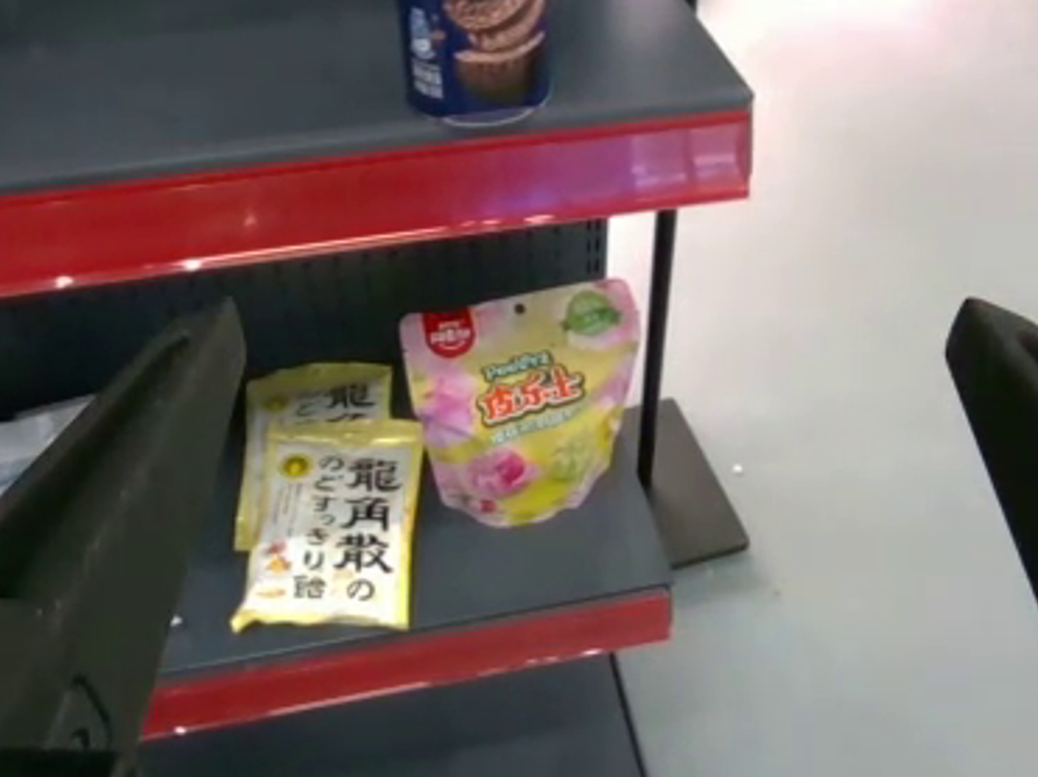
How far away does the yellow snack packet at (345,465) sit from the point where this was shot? Approx. 77.1 cm
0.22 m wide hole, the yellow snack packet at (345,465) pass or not Yes
